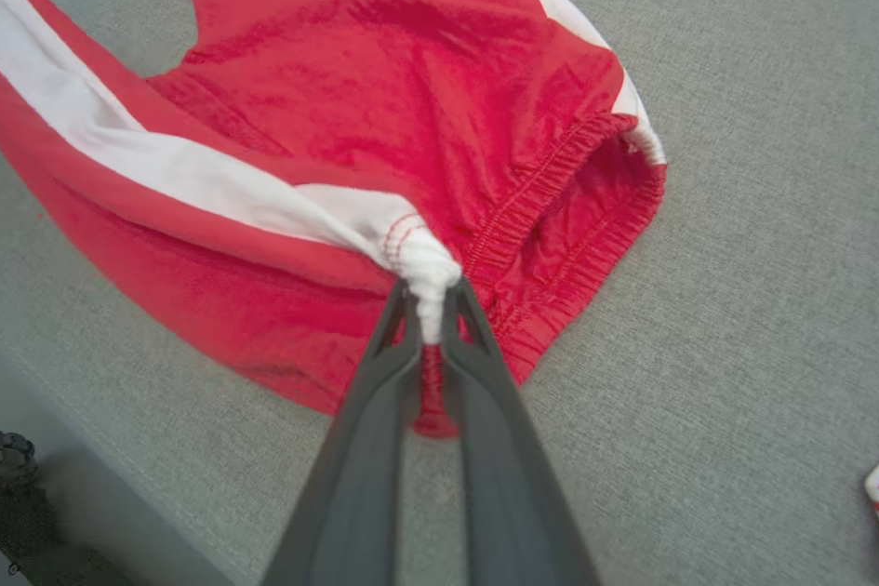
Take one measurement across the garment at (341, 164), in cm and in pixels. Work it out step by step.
Actual span ~ 24.2 cm
Edge pixels: (12, 164), (664, 164)
Apparent span = 664 - 12 = 652 px
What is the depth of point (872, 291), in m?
0.179
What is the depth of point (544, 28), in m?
0.204
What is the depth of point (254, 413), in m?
0.190
